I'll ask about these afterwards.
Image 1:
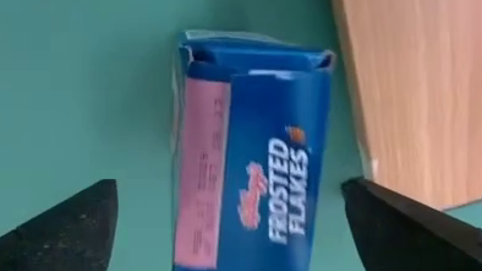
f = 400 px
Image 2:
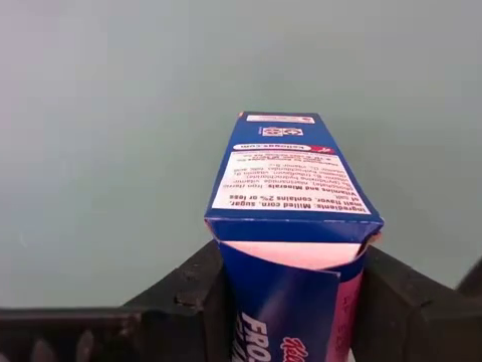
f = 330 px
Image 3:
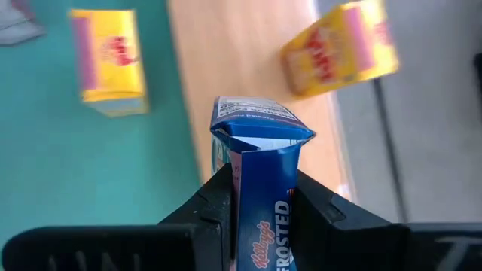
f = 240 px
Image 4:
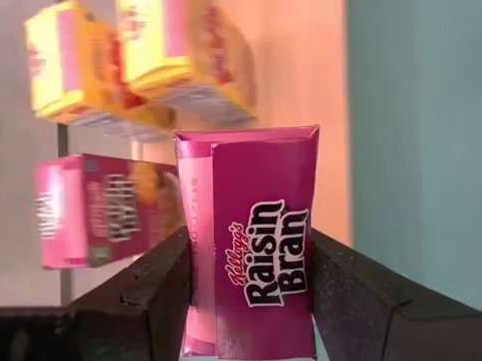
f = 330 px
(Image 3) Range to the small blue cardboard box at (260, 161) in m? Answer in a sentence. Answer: The picture puts the small blue cardboard box at (260, 161) at a depth of 0.077 meters.
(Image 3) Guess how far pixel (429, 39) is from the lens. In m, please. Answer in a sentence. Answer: The camera is separated from pixel (429, 39) by 1.725 meters.
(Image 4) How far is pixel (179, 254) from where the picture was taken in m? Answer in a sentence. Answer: Pixel (179, 254) is at a depth of 0.082 meters.
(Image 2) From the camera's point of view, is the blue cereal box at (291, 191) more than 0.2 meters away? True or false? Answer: False.
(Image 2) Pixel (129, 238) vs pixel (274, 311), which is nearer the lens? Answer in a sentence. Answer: Between pixel (129, 238) and pixel (274, 311), the one that comes first in depth is pixel (274, 311).
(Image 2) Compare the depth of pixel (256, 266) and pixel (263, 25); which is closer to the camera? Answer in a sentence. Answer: Comparing pixel (256, 266) with pixel (263, 25), the nearer to the camera is pixel (256, 266).
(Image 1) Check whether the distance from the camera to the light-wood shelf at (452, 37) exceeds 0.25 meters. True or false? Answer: False.
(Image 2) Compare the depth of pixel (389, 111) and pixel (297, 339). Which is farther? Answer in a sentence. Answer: Depth comparison of pixel (389, 111) and pixel (297, 339): the farther is pixel (389, 111).
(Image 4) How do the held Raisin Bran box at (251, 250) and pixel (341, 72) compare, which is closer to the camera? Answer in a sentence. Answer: Of pixel (341, 72) and the held Raisin Bran box at (251, 250), the one nearer the lens is the held Raisin Bran box at (251, 250).
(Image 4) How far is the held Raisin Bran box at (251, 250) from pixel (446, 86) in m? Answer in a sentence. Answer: The held Raisin Bran box at (251, 250) and pixel (446, 86) are 0.267 meters apart.
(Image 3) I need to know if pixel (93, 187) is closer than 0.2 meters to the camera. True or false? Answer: False.
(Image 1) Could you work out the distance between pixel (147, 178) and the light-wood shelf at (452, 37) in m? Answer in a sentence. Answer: In the real scene, pixel (147, 178) and the light-wood shelf at (452, 37) are separated by 0.172 meters, point to point.
